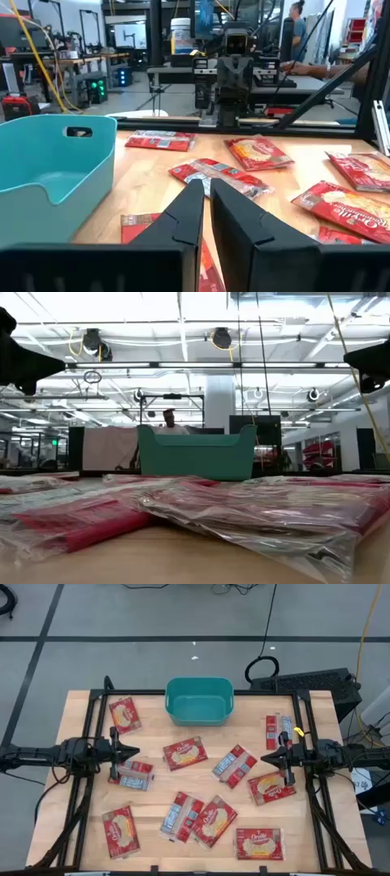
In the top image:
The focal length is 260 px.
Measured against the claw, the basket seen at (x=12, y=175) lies left.
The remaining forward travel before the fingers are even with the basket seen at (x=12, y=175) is 301 millimeters.
